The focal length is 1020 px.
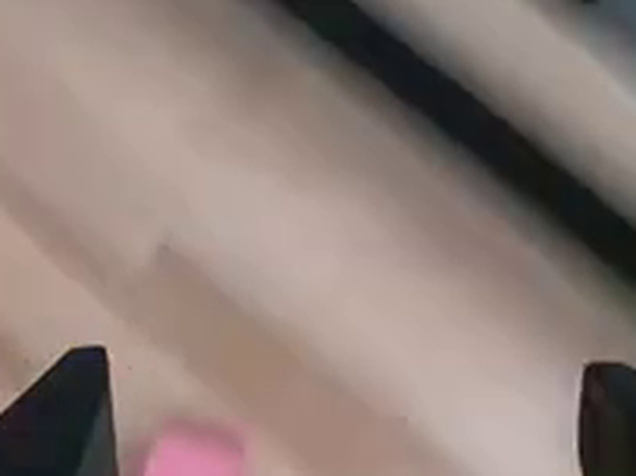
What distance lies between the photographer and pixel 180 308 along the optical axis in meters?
0.296

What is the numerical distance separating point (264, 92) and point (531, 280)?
90 millimetres

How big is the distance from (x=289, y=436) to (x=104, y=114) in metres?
0.107

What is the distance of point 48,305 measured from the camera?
30.6cm

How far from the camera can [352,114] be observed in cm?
28.0

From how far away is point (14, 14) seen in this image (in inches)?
11.83

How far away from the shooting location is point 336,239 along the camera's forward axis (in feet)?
0.931

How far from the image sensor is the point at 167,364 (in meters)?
0.299

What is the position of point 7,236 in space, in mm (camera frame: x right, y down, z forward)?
(-93, -1, 307)

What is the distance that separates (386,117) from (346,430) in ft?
0.290

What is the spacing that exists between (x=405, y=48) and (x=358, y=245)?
5.5cm

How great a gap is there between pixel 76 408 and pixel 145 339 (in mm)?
211

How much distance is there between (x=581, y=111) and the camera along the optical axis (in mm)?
258

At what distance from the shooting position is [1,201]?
12.07 inches

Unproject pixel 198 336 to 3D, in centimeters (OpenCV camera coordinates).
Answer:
(-3.4, 2.8, 29.6)

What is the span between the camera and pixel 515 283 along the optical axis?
27.3 centimetres

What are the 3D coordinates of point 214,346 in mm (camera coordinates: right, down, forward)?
(-30, 31, 295)

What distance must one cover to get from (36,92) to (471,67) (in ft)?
0.422
